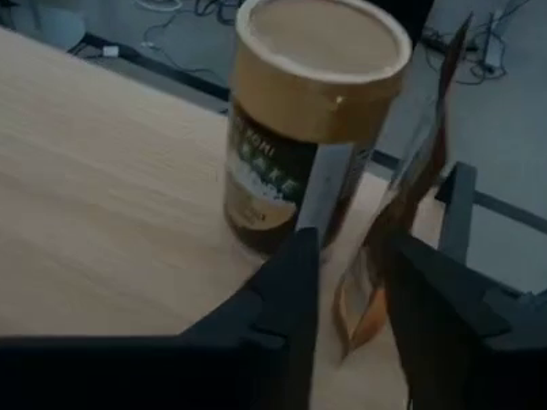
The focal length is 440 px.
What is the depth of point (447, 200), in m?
0.248
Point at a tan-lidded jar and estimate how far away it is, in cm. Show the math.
Position in the image: (323, 45)
Opposite edges: (229, 116), (381, 127)
Size in pixels = √((381 - 229)² + (127 - 116)²) = 152 px
Actual size ≈ 5.4 cm
Depth = focal length × actual size / size in pixels = 440 × 5.4 / 152 = 15.6 cm
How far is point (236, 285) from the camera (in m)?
0.197
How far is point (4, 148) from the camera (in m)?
0.225
